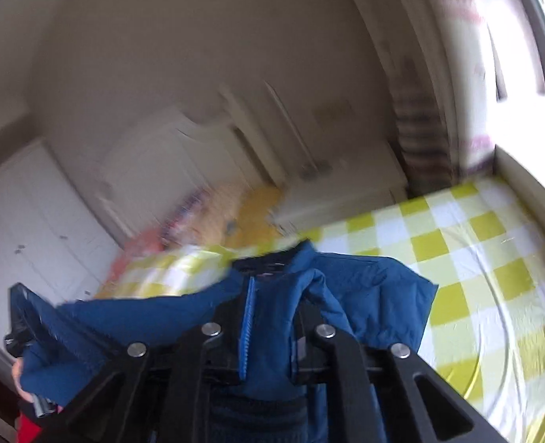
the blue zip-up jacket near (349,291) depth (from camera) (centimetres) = 31.4
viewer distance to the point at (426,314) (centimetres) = 24.4
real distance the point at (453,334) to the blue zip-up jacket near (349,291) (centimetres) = 15.8
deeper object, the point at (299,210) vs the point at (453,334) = point at (299,210)
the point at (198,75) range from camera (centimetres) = 101.0
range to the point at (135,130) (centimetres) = 125.1
